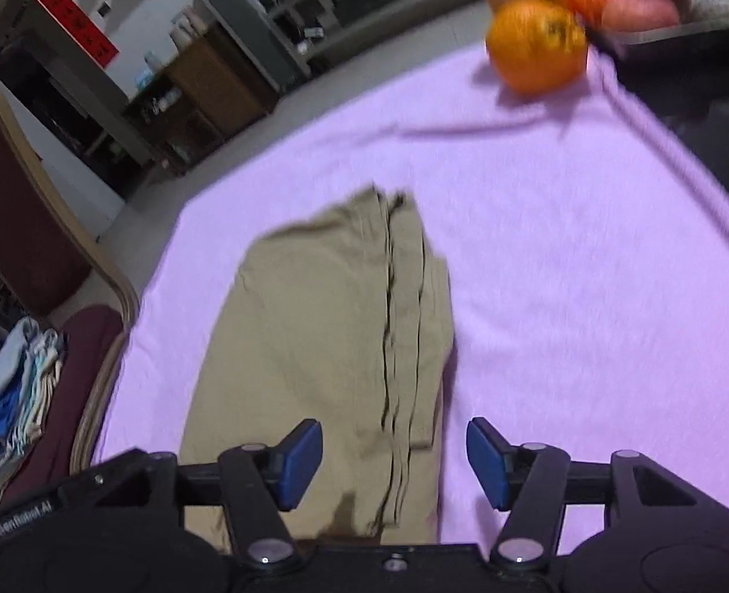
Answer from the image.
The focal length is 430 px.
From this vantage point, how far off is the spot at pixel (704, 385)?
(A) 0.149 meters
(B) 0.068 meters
A
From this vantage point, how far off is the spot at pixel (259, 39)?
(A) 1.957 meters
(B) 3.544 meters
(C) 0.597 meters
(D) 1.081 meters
A
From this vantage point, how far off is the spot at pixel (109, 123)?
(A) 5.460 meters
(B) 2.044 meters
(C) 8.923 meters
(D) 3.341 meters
D
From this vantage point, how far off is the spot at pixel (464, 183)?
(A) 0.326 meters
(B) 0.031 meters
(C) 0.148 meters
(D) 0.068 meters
A
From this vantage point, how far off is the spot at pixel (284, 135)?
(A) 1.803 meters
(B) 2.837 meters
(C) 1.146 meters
A
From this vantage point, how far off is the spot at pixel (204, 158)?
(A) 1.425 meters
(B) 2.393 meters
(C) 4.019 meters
B
